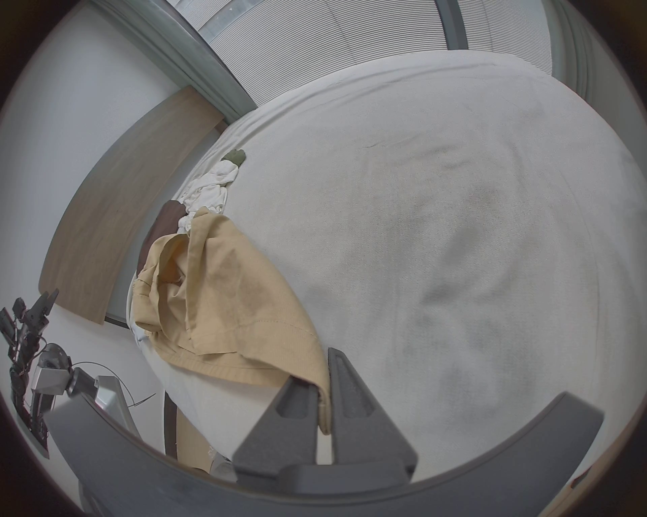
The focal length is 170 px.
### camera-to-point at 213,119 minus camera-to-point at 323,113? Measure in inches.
The front-to-back separation from the point at 323,113 back to the point at 213,119 is 21.6 inches.

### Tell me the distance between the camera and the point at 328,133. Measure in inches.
The distance between the lens and the point at 328,133 is 11.6 inches.

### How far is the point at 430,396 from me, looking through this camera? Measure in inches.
Judging by eye, the point at 430,396 is 3.5 inches from the camera.

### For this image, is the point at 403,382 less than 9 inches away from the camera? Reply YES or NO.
YES

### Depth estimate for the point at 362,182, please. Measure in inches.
The range from the camera to the point at 362,182 is 8.0 inches.

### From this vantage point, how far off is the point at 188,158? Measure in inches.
Relative to the camera, the point at 188,158 sits at a depth of 33.1 inches.

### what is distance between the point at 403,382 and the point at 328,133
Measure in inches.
Measured in 3D, the distance from the point at 403,382 to the point at 328,133 is 15.2 inches.

